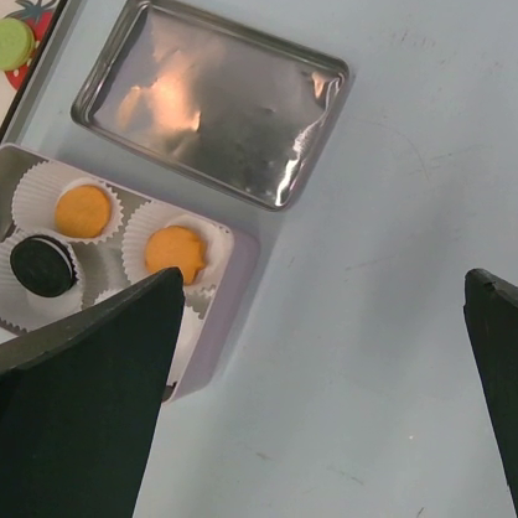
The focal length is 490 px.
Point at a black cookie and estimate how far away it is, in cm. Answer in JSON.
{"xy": [42, 267], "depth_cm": 33.6}
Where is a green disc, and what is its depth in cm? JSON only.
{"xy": [6, 41], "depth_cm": 39.1}
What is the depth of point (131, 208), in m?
0.345
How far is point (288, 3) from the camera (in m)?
0.364
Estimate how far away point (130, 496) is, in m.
0.110
